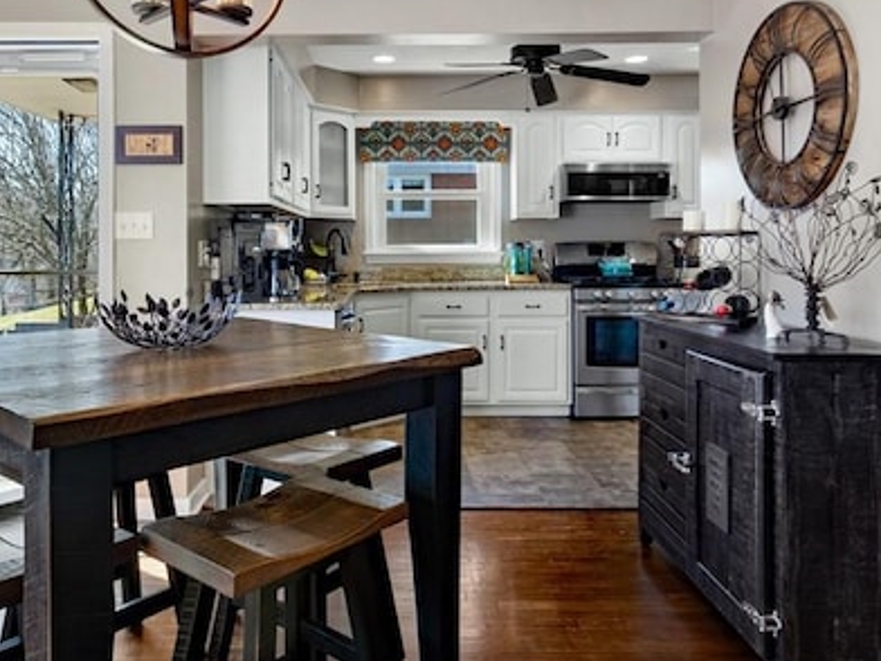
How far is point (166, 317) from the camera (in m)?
1.59
